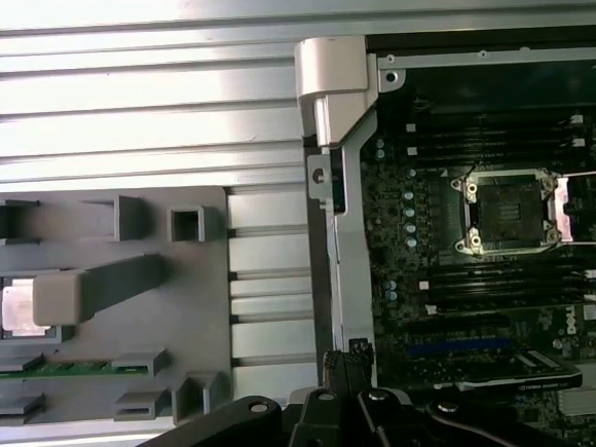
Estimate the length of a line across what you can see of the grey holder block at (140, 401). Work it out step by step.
Real span ≈ 2.3 cm
Edges: (140, 392), (142, 420)
Span in pixels = √((142 − 140)² + (420 − 392)²) = 28 px
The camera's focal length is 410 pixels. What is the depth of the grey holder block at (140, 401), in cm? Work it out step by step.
Depth = focal length × real span ÷ span in pixels = 410 × 2.3 ÷ 28 = 33.7 cm
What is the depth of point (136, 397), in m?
0.354
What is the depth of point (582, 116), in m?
0.351
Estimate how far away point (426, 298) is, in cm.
35.8
